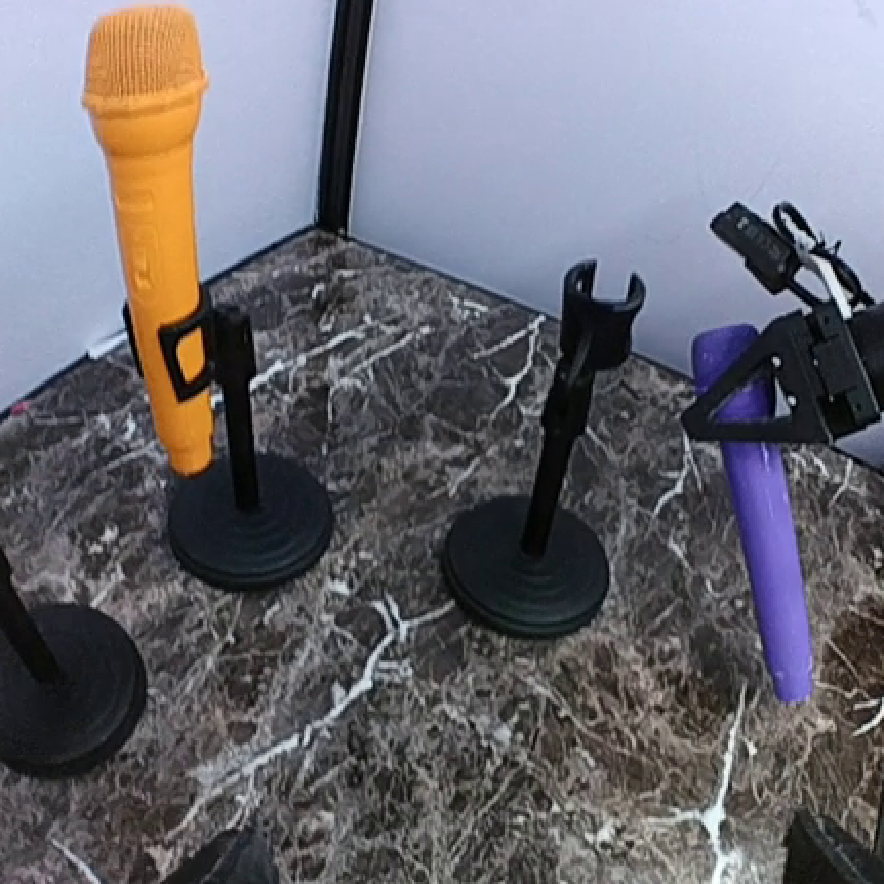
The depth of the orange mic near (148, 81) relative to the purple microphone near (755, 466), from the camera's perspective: closer.
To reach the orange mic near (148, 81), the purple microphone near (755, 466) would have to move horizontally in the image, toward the left.
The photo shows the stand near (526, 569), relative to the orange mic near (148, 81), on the right.
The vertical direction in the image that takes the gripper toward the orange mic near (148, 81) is up.
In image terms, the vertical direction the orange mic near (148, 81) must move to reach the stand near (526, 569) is down.
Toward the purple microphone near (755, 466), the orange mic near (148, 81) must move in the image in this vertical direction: down.
